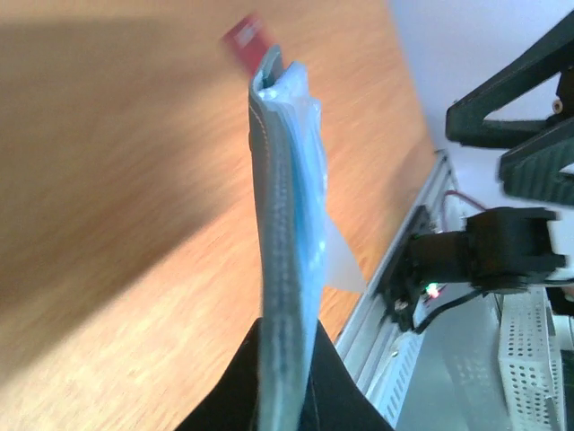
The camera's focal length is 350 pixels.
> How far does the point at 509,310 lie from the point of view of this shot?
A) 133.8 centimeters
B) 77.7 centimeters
B) 77.7 centimeters
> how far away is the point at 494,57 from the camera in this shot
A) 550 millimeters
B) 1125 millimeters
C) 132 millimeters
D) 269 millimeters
A) 550 millimeters
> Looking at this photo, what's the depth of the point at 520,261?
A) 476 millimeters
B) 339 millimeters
B) 339 millimeters
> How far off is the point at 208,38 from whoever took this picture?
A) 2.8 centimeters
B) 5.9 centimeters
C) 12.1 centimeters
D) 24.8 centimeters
D) 24.8 centimeters
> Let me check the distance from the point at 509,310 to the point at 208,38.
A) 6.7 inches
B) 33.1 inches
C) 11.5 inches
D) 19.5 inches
B) 33.1 inches
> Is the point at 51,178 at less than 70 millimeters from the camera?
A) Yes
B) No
B) No
